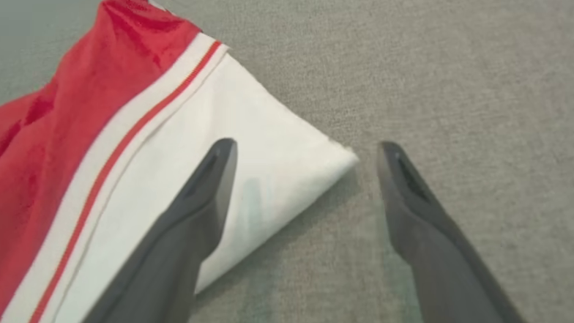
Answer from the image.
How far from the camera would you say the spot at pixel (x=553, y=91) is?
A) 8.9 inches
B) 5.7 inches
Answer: B) 5.7 inches
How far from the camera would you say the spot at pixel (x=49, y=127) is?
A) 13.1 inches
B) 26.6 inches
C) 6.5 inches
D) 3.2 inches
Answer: C) 6.5 inches
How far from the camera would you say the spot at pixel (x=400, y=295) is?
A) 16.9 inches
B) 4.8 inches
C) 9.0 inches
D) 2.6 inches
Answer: B) 4.8 inches
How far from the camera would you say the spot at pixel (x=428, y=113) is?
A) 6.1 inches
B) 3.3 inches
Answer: A) 6.1 inches
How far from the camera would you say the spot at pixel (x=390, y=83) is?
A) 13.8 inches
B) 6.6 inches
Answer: B) 6.6 inches
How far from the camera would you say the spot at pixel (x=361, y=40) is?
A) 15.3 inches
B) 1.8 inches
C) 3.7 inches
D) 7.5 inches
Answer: D) 7.5 inches
